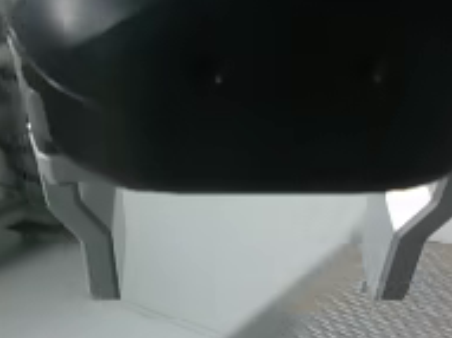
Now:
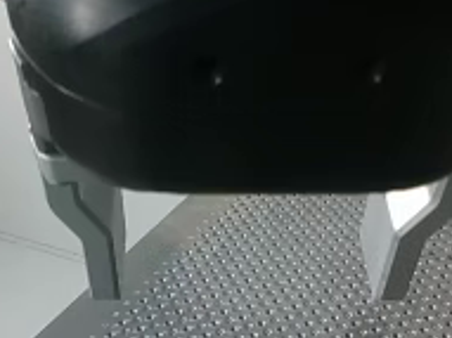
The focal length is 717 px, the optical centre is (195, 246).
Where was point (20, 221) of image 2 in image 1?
[135, 289]
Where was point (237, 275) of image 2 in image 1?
out of view
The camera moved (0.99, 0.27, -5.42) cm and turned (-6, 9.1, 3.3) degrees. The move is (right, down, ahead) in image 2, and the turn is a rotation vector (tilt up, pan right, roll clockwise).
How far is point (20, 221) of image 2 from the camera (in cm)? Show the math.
Same point in image 1: (135, 289)
Lens distortion: small
Without the rotation = (135, 289) rotated by (6, -9.1, -3.3) degrees = (18, 221)
Parallax in x = 18 - 20 = -2 px, too small to triangulate
Depth by eye: about 202.2 cm
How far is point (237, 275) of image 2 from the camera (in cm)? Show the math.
Same point in image 1: out of view, so can't triangulate
Depth by eye: about 76.0 cm
